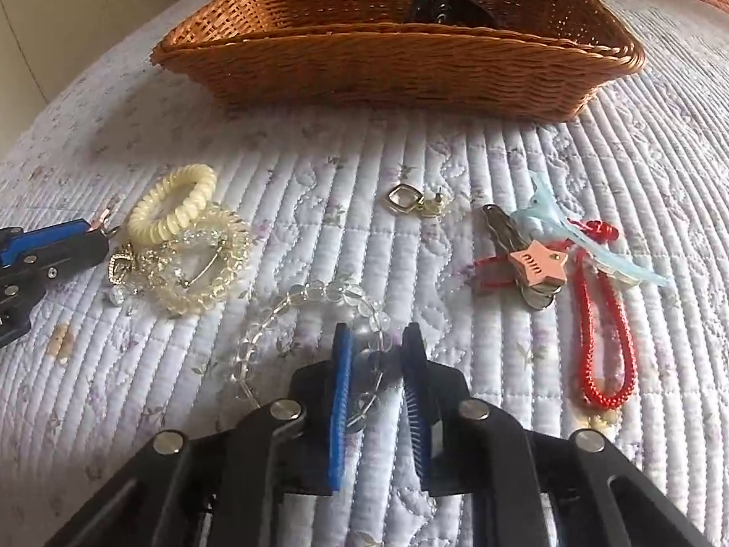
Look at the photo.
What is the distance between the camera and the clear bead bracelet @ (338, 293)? 146 millimetres
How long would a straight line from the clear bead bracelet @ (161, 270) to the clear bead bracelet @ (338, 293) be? 84 millimetres
